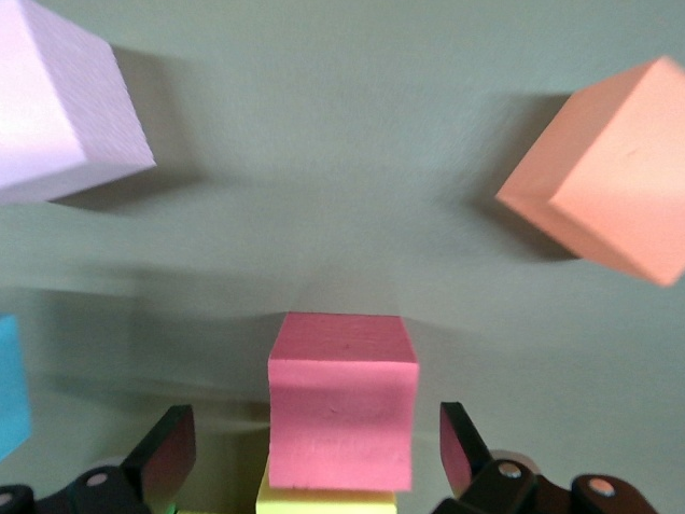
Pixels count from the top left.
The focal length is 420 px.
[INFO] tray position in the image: no tray in view
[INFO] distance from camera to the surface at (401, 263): 0.220 meters
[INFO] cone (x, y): not visible
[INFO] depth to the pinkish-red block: 0.165 meters
